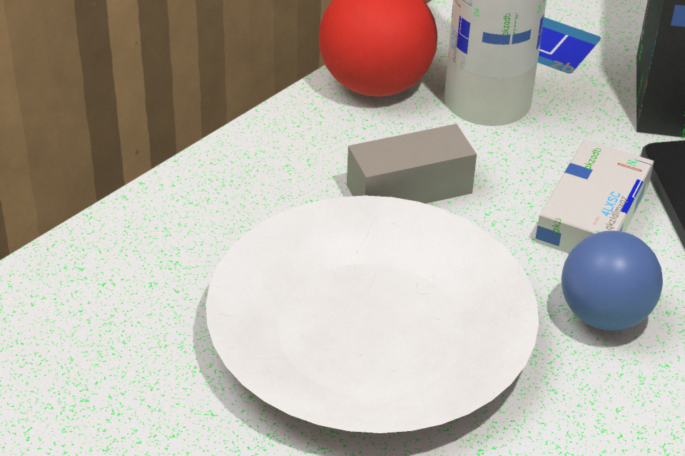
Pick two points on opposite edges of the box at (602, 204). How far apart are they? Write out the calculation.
Physical size ≈ 5.0 cm
Opposite edges: (558, 182), (631, 220)
Size in pixels = √((631 - 558)² + (220 - 182)²) = 82 px
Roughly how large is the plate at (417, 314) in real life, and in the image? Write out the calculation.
Physical size ≈ 18.4 cm
Opposite edges: (206, 314), (537, 314)
Size in pixels = 537 - 206 = 331 px
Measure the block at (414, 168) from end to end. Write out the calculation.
Physical size ≈ 8.3 cm
Opposite edges: (347, 182), (476, 156)
Size in pixels = √((476 - 347)² + (182 - 156)²) = 132 px
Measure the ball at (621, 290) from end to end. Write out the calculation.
Physical size ≈ 5.6 cm
Opposite edges: (576, 245), (647, 316)
Size in pixels = √((647 - 576)² + (316 - 245)²) = 100 px
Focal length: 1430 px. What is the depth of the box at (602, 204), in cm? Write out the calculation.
Depth = focal length × physical size / size in pixels = 1430 × 5.0 / 82 = 87.2 cm
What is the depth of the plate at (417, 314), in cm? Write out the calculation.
Depth = focal length × physical size / size in pixels = 1430 × 18.4 / 331 = 79.5 cm
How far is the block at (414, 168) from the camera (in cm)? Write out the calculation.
Depth = focal length × physical size / size in pixels = 1430 × 8.3 / 132 = 89.9 cm
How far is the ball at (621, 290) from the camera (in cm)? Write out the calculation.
Depth = focal length × physical size / size in pixels = 1430 × 5.6 / 100 = 80.1 cm
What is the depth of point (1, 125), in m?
1.313
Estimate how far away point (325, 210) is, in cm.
86.5
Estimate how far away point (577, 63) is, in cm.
101.9
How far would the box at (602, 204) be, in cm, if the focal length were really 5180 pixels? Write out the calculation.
Depth = focal length × physical size / size in pixels = 5180 × 5.0 / 82 = 315.9 cm
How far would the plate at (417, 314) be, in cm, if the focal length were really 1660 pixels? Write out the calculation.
Depth = focal length × physical size / size in pixels = 1660 × 18.4 / 331 = 92.3 cm
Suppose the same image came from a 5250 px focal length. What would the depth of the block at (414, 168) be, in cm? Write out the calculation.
Depth = focal length × physical size / size in pixels = 5250 × 8.3 / 132 = 330.1 cm
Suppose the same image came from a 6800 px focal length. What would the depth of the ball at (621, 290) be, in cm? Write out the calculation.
Depth = focal length × physical size / size in pixels = 6800 × 5.6 / 100 = 380.8 cm
